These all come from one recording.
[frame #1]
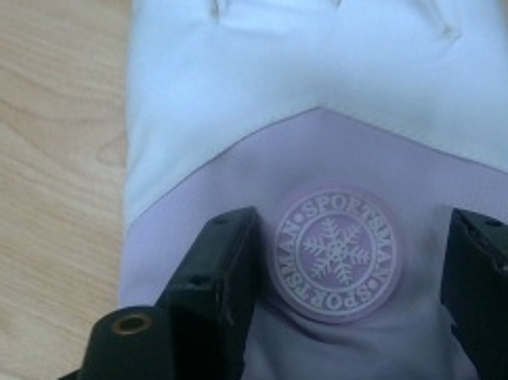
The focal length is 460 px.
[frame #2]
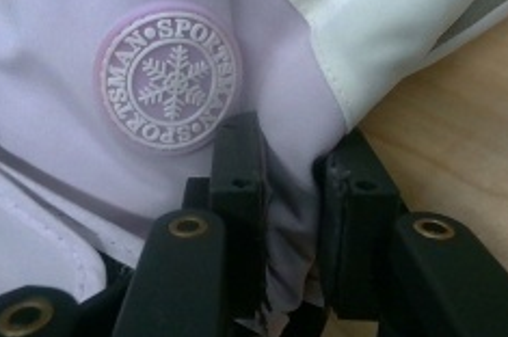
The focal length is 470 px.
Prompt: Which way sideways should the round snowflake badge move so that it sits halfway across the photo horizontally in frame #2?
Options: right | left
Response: right

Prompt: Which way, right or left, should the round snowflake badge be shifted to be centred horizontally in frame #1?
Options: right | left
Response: left

